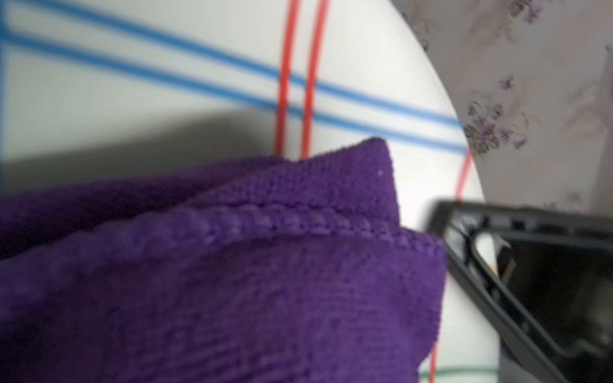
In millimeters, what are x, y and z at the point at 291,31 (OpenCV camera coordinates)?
(-3, -37, 93)

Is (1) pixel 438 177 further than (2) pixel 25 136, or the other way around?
(1) pixel 438 177

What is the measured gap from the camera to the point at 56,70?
0.234 feet

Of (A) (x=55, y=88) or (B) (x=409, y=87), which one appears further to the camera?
(B) (x=409, y=87)

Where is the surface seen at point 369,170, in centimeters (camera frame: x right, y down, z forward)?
(1.2, -0.4, 6.8)

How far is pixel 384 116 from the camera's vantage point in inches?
4.16

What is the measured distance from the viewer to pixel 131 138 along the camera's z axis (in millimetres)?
78

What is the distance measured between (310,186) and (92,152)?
46 millimetres

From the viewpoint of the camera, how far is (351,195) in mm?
66

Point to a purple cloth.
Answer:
(207, 323)

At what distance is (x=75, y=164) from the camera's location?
74mm

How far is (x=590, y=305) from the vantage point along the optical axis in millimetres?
119

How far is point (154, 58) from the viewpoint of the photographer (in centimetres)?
7.8

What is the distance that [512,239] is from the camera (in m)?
0.119

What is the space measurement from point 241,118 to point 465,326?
4.01 inches

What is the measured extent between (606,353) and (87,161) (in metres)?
0.164

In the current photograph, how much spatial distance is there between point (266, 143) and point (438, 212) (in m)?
0.061

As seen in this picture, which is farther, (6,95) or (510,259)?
(510,259)
